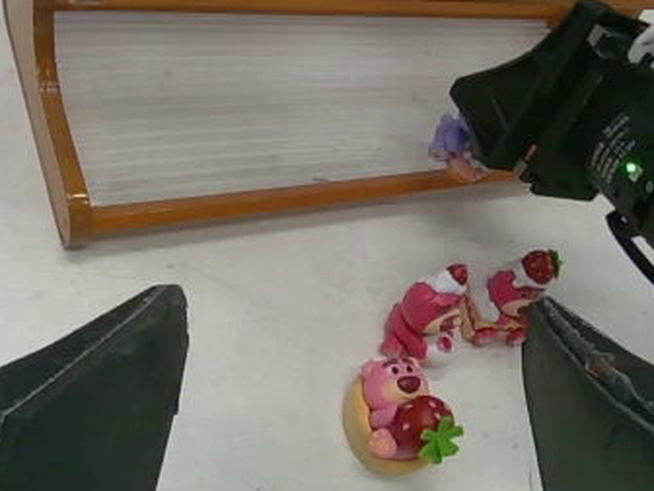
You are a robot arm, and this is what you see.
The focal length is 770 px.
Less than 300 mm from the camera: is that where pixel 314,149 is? no
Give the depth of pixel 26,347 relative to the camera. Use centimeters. around 38.8 cm
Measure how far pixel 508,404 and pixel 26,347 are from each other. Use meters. around 0.278 m
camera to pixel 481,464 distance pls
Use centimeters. around 44.2 cm
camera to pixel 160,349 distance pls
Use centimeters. around 13.6 cm
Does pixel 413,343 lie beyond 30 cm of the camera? yes
